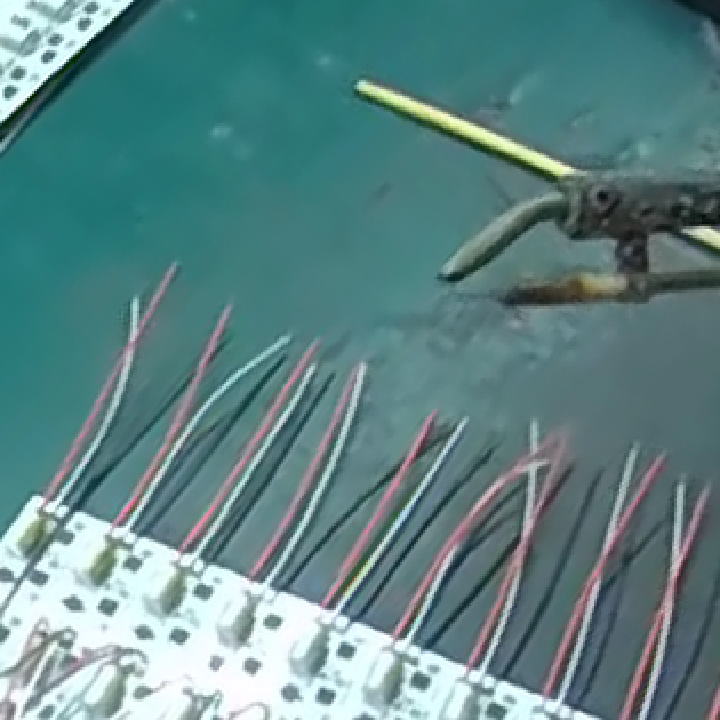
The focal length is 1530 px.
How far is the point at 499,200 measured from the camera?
1.774 ft

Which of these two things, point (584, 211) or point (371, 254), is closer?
point (584, 211)

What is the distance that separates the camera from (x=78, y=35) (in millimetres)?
577

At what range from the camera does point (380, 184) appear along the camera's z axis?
1.781 feet

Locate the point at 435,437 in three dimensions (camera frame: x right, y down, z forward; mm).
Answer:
(24, 24, 483)

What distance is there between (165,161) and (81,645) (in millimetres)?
195

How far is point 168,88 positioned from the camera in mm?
576

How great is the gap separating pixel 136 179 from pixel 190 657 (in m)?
0.19

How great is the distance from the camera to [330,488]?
468 mm

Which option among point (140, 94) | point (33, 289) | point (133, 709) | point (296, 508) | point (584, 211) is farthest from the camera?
point (140, 94)

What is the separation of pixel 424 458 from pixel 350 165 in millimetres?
126

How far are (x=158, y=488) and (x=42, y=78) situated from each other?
18.4 centimetres

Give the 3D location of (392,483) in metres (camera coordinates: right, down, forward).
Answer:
(0.010, 0.037, 0.463)

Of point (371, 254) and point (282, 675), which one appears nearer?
point (282, 675)

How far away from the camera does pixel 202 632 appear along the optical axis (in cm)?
43.4

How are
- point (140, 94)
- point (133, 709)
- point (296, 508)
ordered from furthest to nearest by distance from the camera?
point (140, 94) > point (296, 508) > point (133, 709)

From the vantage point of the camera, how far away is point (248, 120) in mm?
567

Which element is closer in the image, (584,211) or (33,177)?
(584,211)

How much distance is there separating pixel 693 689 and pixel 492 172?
20.4 centimetres

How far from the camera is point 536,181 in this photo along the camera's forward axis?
0.55 m

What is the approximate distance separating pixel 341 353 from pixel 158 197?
0.319 ft

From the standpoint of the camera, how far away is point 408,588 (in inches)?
17.63

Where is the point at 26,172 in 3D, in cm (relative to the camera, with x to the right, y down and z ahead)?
(-11.7, -6.6, 53.7)
